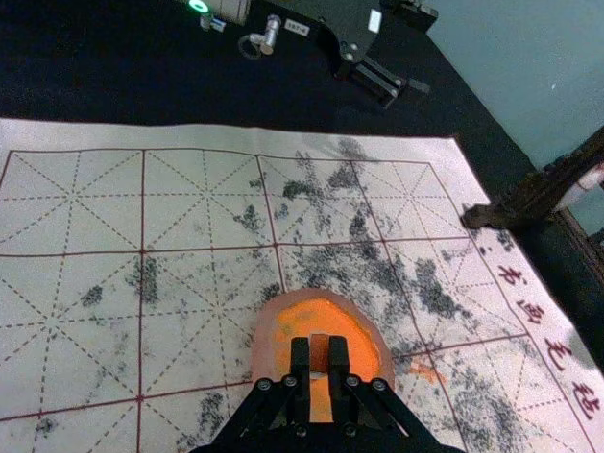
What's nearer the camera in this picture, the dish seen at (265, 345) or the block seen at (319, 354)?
The block is in front.
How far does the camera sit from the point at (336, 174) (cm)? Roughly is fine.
I'd estimate 37 centimeters.
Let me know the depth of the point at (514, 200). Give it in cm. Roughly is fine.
About 35 centimeters from the camera.
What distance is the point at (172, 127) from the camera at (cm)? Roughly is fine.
Looks like 35 centimeters.
